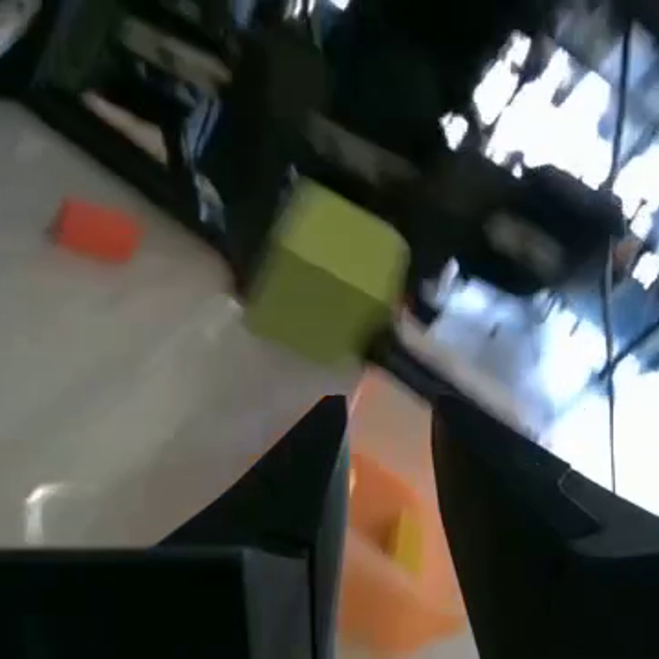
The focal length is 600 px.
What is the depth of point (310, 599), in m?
0.063
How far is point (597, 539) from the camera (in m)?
0.060
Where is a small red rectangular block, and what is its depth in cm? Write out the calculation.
Location: (96, 229)
Edge pixels: (58, 217), (137, 244)
Span in pixels = √((137 - 58)² + (244 - 217)²) = 83 px
Physical span ≈ 6.3 cm
Distance from the camera = focal length × physical span / span in pixels = 600 × 6.3 / 83 = 45.5 cm
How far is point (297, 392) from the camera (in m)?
0.519
